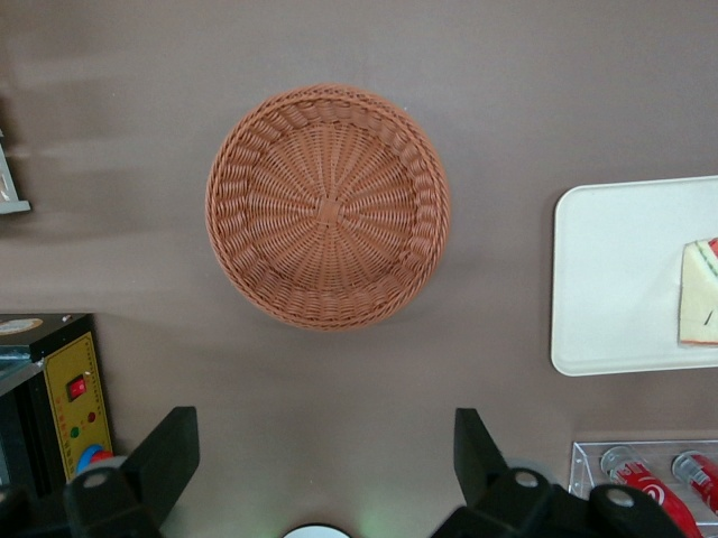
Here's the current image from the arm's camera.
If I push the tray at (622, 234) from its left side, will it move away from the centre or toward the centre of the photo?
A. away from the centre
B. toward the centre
A.

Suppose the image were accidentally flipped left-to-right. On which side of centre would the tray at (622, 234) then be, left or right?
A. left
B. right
A.

